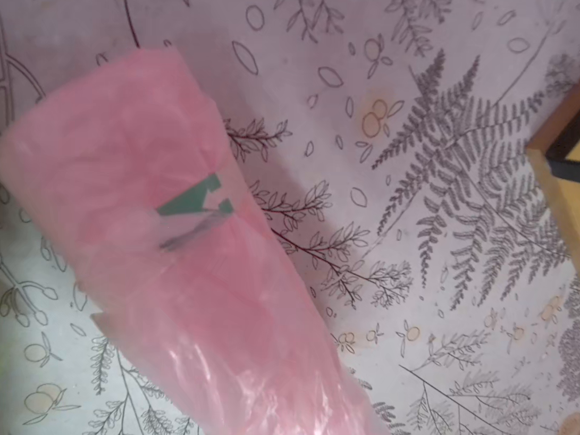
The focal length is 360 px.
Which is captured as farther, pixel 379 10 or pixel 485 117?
pixel 485 117

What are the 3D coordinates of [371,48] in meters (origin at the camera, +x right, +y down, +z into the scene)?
(0.029, -0.056, 0.138)

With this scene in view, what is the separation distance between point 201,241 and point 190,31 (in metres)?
0.06

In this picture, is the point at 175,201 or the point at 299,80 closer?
the point at 175,201

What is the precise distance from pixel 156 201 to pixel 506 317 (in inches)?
8.39

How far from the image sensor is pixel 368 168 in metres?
0.15

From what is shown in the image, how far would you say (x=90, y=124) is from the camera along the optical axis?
0.268 feet

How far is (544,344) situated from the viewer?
0.23 m

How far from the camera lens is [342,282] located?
16.0 cm

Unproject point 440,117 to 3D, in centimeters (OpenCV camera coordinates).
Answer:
(6.3, -3.8, 15.7)

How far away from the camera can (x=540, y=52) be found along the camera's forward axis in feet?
0.55

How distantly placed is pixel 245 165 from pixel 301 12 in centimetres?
5.0

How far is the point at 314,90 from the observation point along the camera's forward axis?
0.13 meters

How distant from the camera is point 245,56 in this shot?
0.12 m

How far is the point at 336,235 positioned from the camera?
153 mm

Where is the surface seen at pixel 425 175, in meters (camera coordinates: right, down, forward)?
(0.059, -0.016, 0.162)

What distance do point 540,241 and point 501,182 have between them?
0.172 feet

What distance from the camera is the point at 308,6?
127 millimetres

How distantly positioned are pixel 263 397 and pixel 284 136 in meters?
0.08

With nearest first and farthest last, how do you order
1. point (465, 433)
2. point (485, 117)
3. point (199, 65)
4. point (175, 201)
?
point (175, 201) < point (199, 65) < point (485, 117) < point (465, 433)

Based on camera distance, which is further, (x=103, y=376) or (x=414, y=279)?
(x=414, y=279)

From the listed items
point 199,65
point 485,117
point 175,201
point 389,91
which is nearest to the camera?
point 175,201

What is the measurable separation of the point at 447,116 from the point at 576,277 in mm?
152
